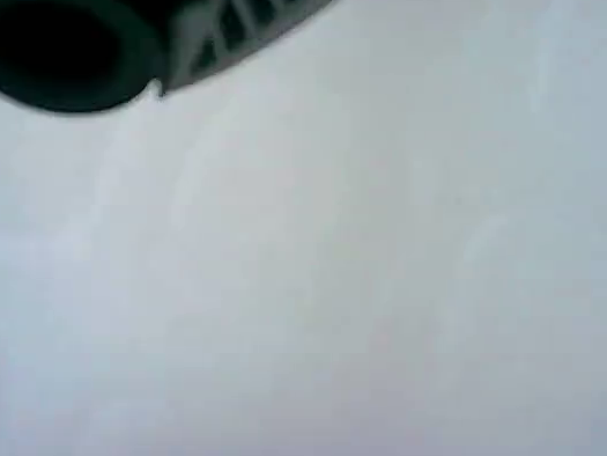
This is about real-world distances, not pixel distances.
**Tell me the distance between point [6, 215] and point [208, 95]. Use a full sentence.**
The distance of point [6, 215] from point [208, 95] is about 4.9 inches.

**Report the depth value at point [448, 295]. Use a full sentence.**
Point [448, 295] sits 10.8 inches from the camera.

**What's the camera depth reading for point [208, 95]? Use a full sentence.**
The estimated depth of point [208, 95] from the camera is 10.7 inches.

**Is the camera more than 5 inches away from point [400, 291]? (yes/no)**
yes

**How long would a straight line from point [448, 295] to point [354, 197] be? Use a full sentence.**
Point [354, 197] lies at a distance from point [448, 295] of about 2.8 inches.

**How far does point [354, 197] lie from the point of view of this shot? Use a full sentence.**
The distance from the camera to point [354, 197] is 10.8 inches.

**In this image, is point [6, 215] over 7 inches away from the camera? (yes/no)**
yes

